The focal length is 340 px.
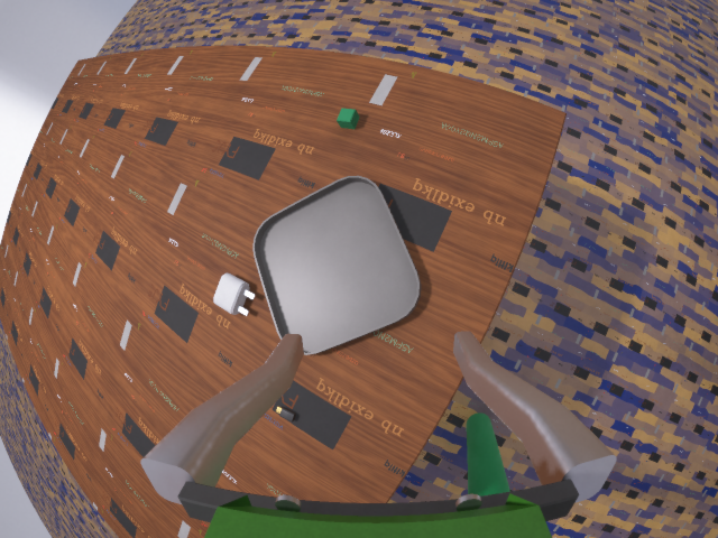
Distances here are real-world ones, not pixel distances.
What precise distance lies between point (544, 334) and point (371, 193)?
964 mm

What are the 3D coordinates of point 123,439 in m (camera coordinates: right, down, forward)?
(-0.428, 0.312, 0.457)

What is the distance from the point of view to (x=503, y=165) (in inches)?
13.61

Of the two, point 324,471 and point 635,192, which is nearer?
point 324,471

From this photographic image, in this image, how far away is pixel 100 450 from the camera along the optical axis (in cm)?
47.8

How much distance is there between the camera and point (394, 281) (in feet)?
1.180

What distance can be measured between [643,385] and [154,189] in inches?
61.58

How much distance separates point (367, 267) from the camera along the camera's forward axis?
0.371 metres

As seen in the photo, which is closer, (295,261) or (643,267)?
(295,261)

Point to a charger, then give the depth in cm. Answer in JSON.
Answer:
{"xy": [232, 294], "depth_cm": 39.5}

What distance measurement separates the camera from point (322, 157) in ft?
1.355

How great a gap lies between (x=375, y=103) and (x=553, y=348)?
1027 millimetres

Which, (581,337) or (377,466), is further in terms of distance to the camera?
(581,337)

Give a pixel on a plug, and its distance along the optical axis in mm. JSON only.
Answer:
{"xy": [286, 414], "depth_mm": 367}

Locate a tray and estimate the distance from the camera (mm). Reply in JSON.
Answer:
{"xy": [336, 266], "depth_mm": 382}

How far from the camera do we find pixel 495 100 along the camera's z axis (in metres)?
0.358

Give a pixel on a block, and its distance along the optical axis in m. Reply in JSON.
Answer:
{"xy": [348, 118], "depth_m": 0.389}

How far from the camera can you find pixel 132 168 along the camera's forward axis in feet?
1.779

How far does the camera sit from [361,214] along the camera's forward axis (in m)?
0.382

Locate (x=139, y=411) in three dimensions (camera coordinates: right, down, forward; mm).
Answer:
(-368, 240, 450)

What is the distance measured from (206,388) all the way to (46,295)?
0.640 metres
